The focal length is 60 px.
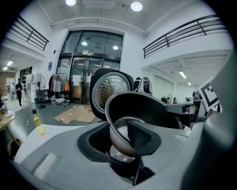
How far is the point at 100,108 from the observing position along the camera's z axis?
269 millimetres

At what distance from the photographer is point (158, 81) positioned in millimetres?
3467

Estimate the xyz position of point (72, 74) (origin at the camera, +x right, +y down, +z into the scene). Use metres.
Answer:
(-2.330, -1.015, 2.284)

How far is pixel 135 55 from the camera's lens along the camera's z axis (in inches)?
104.51

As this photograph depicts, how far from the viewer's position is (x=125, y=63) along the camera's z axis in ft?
8.57

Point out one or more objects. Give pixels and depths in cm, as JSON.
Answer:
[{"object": "inner pot", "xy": [148, 108], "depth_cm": 17.2}]

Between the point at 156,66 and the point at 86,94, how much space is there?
412.2cm

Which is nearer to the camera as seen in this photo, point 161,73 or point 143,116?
point 143,116

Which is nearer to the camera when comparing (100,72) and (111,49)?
(100,72)

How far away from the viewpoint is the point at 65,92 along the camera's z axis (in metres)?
1.98

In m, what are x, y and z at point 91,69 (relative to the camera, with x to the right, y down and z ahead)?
(-1.313, -1.243, 2.521)

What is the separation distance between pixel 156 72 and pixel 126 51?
2.44 m

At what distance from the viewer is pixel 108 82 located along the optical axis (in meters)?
0.26

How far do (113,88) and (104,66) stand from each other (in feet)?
9.40

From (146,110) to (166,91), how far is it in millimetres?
5393

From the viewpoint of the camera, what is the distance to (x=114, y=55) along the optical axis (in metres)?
2.71

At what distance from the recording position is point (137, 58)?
2.72 meters

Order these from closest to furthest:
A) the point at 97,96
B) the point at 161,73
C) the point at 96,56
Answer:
the point at 97,96 → the point at 96,56 → the point at 161,73
